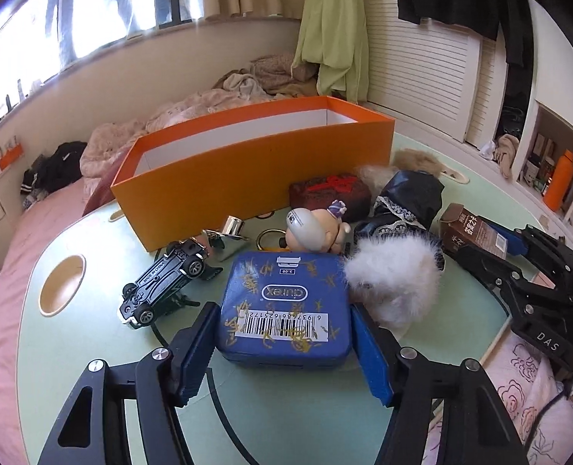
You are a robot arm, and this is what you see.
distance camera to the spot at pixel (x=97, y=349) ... 10.8 centimetres.
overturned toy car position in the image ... (x=161, y=284)
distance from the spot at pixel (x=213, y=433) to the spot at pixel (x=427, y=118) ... 108.0 centimetres.
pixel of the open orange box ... (x=252, y=181)
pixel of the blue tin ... (x=283, y=296)
